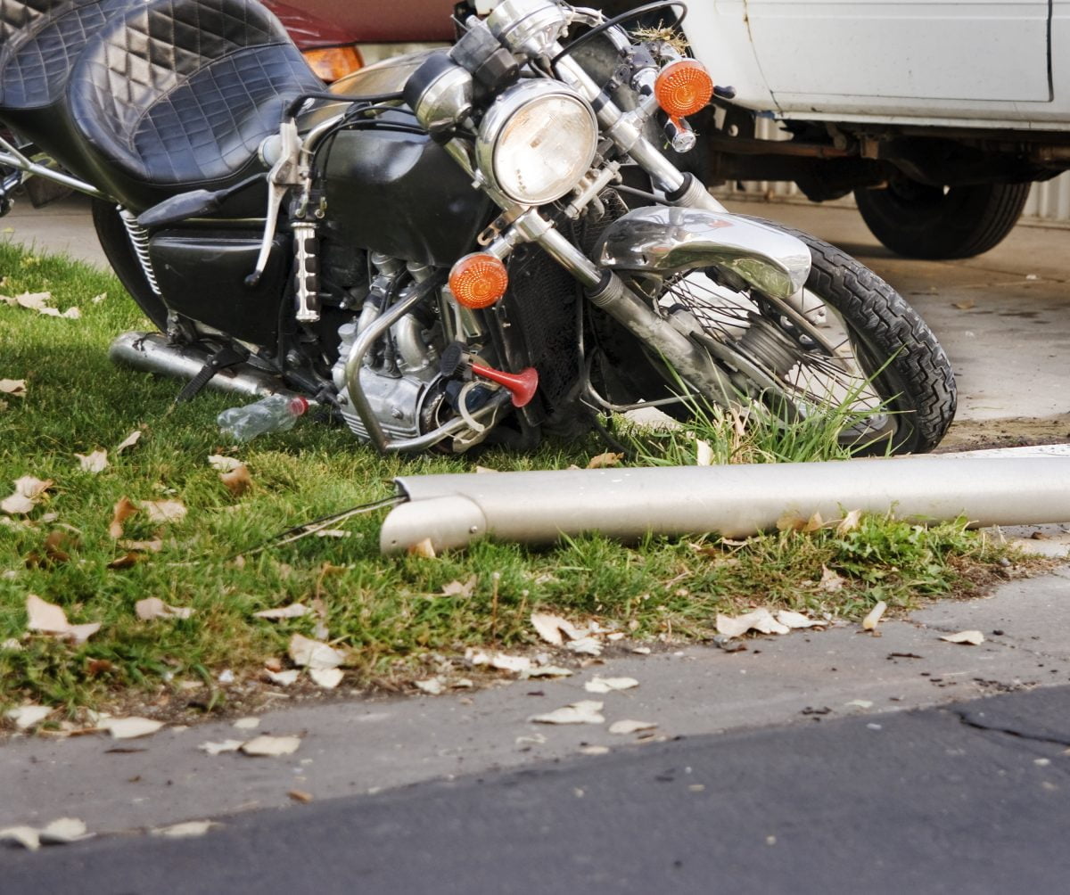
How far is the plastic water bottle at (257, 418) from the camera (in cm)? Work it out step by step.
Edge pixels: (218, 428), (310, 404)
Physical size: about 27.1 cm
Apparent size = sqrt((310 - 218)^2 + (428 - 404)^2) = 95 px
Focal length: about 1570 px
Depth = focal length * physical size / apparent size = 1570 * 27.1 / 95 = 447.9 cm
